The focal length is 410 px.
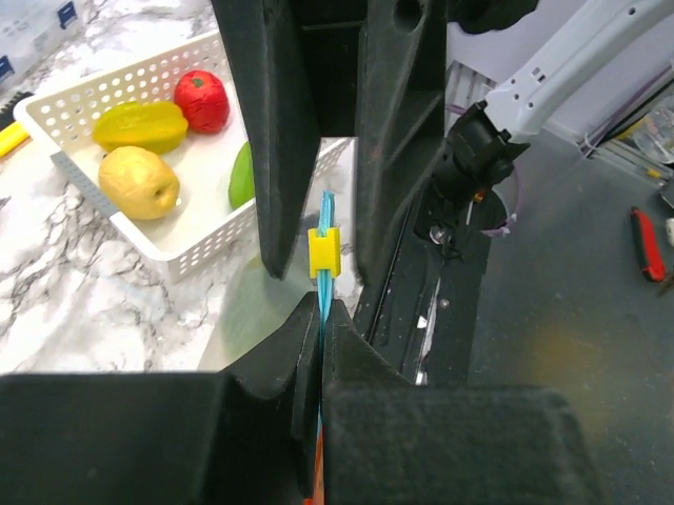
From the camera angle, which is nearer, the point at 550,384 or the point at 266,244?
the point at 266,244

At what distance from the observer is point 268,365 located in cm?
8.4

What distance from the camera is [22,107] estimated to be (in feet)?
1.195

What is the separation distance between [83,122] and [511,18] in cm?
41.5

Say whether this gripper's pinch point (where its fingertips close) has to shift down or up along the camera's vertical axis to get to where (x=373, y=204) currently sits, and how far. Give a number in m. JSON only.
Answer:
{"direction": "up", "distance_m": 0.035}

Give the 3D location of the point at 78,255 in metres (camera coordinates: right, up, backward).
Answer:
(-0.261, 0.002, -0.409)

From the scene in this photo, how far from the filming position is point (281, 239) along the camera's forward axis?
0.136m

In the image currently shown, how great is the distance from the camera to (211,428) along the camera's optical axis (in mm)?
34

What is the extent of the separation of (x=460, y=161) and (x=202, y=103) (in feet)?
1.057

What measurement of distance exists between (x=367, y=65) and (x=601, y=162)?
829 millimetres

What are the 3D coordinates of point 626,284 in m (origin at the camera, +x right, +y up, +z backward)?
(0.451, -0.043, -0.643)

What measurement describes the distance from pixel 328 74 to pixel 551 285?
0.542 m

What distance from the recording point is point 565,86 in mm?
413

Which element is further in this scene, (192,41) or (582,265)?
(582,265)

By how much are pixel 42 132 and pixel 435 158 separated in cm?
36.3

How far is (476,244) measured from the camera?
0.582 metres

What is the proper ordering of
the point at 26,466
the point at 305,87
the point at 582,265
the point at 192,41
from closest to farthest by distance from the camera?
the point at 26,466
the point at 305,87
the point at 192,41
the point at 582,265

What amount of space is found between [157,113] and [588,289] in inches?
24.82

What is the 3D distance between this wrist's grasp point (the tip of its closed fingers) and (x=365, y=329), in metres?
0.334

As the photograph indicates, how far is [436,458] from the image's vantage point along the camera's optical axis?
0.030 meters

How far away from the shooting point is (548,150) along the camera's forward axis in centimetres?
73.8

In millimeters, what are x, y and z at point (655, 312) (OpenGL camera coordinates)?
(492, -86, -636)

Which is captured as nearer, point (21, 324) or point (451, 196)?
point (21, 324)

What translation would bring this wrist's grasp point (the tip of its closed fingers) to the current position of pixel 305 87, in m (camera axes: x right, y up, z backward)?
(-0.007, 0.085, -0.012)

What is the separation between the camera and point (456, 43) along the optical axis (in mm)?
737

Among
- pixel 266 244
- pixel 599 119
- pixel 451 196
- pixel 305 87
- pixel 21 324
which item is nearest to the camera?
pixel 266 244

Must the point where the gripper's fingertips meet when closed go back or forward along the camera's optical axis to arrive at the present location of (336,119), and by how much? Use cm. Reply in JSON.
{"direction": "forward", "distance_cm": 3.0}
